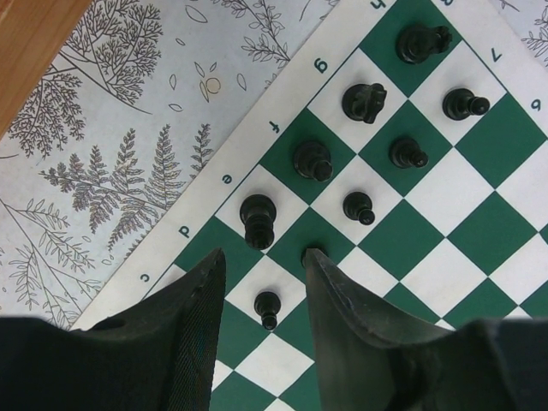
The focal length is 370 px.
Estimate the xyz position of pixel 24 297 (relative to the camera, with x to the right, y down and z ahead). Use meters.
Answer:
(-0.144, 0.053, 0.209)

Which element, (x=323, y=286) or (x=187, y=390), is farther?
(x=323, y=286)

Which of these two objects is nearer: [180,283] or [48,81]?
[180,283]

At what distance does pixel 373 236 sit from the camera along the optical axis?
0.690 ft

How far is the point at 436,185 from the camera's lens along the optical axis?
204 mm

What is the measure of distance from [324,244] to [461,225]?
3.12 inches

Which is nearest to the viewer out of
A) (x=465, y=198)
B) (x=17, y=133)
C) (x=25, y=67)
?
(x=25, y=67)

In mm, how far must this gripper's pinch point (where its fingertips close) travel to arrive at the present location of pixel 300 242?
62

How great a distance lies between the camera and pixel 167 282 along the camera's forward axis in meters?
0.21

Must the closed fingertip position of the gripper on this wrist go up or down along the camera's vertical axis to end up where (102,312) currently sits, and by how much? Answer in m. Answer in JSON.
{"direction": "down", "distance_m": 0.042}

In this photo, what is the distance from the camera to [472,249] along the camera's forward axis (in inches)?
8.55

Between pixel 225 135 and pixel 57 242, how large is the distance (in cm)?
11.0

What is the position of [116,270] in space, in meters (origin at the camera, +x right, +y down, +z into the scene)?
(-0.089, 0.037, 0.207)

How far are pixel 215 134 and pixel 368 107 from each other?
76 millimetres

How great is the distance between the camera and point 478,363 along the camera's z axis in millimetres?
33

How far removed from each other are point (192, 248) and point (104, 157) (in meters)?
0.07

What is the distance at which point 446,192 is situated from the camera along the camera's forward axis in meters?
0.20

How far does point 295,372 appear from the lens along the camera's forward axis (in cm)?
23.7

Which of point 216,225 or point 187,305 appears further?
point 216,225

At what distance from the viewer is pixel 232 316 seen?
0.723ft

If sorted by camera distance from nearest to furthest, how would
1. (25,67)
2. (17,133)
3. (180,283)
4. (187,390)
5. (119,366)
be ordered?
1. (119,366)
2. (187,390)
3. (180,283)
4. (25,67)
5. (17,133)

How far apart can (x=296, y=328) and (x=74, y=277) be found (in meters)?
0.13

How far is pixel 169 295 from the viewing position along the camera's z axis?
0.09m

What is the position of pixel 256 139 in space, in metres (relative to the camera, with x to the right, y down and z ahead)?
(-0.009, -0.034, 0.189)

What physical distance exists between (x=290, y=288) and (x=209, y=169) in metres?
0.08

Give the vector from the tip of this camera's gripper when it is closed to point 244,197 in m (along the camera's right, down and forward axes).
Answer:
(-0.013, -0.024, 0.049)

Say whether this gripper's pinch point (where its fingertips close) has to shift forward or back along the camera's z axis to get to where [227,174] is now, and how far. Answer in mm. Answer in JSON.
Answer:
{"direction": "forward", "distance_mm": 45}
